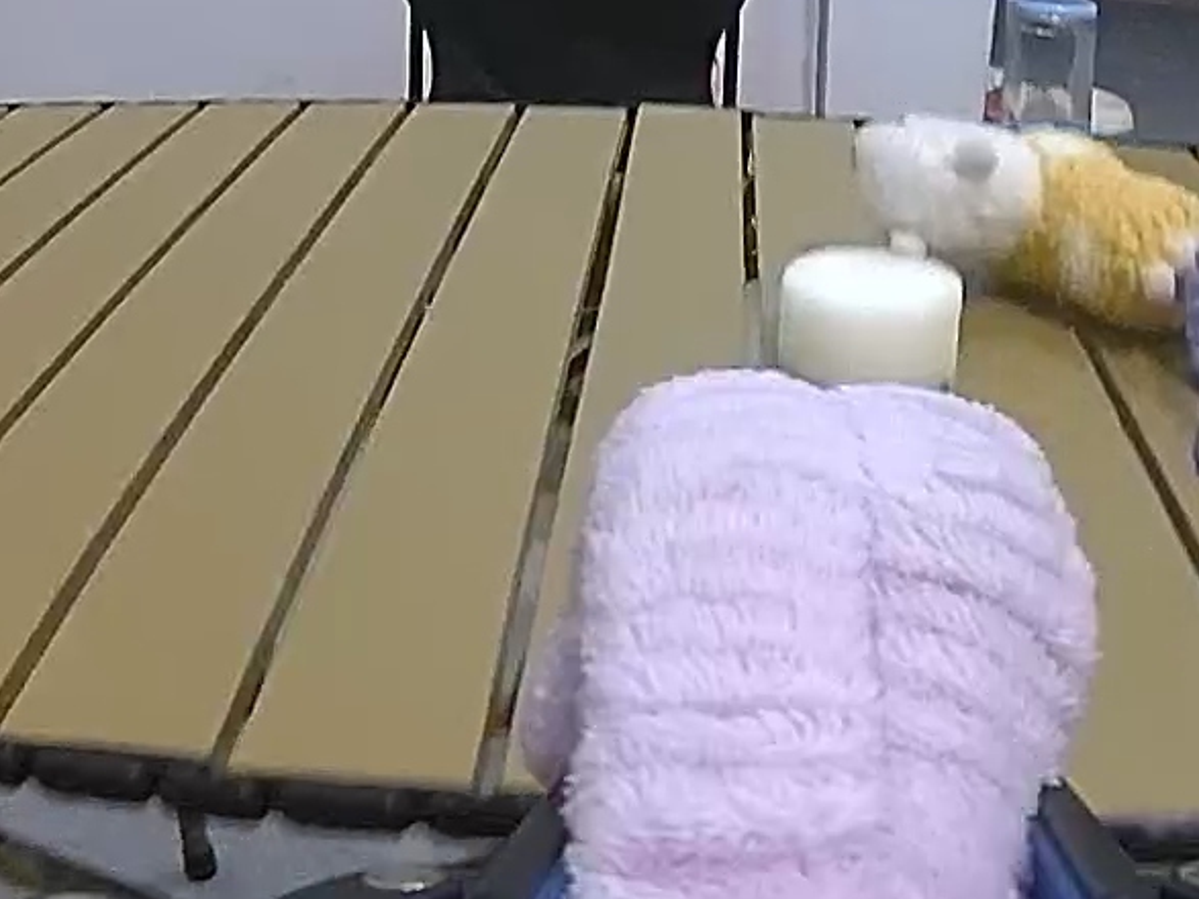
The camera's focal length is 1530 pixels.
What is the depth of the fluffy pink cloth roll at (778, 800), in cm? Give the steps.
Actual size ≈ 4.1 cm
Edges: (552, 789), (1034, 813)
Size in pixels = sqrt((1034 - 552)^2 + (813 - 789)^2) = 483 px
Depth = focal length * actual size / size in pixels = 1530 * 4.1 / 483 = 13.0 cm
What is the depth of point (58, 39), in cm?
188.7
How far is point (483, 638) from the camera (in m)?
0.361
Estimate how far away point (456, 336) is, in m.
0.518
